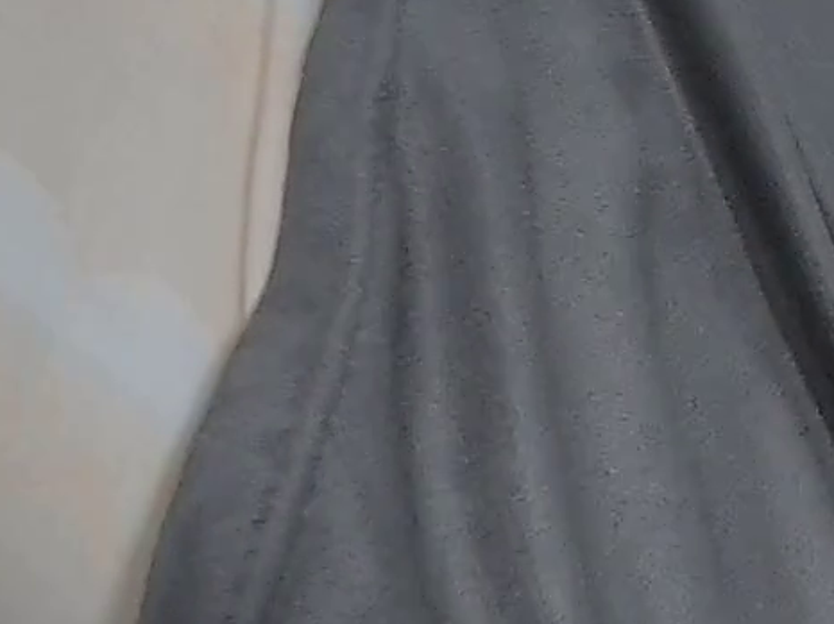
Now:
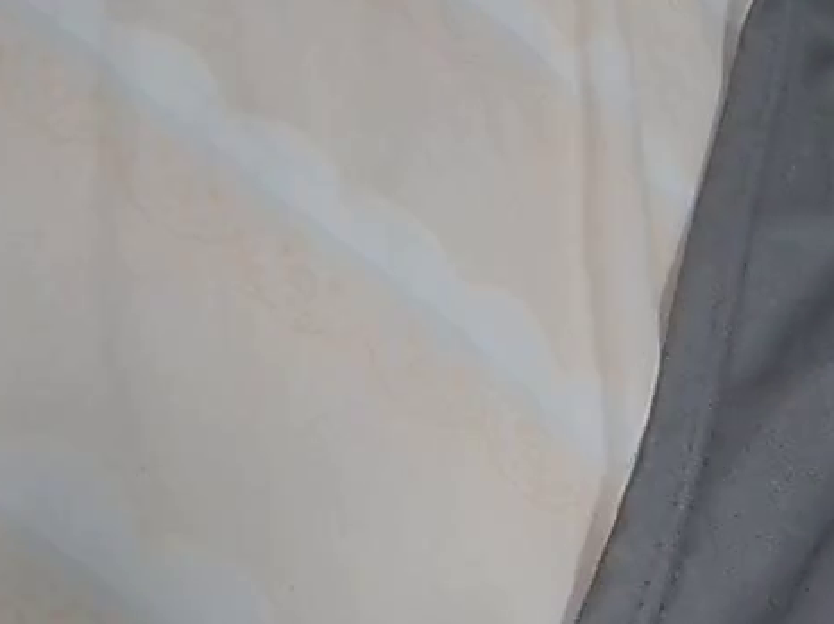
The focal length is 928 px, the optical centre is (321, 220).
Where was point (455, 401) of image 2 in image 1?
out of view
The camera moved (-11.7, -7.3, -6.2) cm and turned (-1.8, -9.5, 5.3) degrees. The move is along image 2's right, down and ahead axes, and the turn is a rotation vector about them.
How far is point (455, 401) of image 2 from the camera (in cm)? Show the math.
In image 1: out of view, so can't triangulate
Estimated depth: about 17.4 cm
